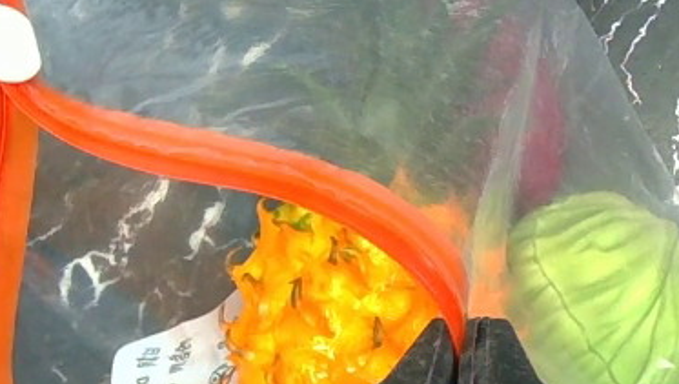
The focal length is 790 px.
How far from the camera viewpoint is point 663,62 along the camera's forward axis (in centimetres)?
35.9

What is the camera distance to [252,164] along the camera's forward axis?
0.154 metres

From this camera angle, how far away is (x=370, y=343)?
0.228 metres

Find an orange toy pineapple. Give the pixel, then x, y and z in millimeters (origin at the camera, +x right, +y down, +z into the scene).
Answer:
[304, 324], at (-9, 39, 238)

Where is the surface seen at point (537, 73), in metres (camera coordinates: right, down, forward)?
(0.094, -0.056, 0.368)

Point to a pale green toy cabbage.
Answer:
(608, 297)

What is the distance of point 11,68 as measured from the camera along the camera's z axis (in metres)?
0.176

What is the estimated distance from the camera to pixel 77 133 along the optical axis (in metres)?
0.174

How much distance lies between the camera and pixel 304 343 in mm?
236

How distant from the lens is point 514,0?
38.3 cm

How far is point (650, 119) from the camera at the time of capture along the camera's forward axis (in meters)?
0.358

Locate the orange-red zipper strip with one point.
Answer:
[224,170]
